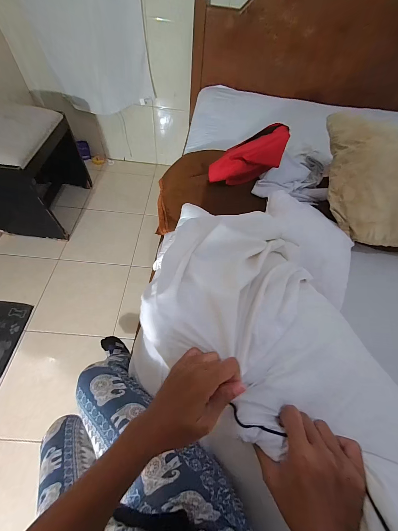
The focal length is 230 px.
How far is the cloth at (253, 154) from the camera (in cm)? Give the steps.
Edge pixels: (209, 181), (290, 134)
Physical size ≈ 30.8 cm
Size in pixels = √((290 - 209)² + (181 - 134)²) = 94 px
Distance from the camera = focal length · physical size / size in pixels = 230 · 30.8 / 94 = 75.4 cm
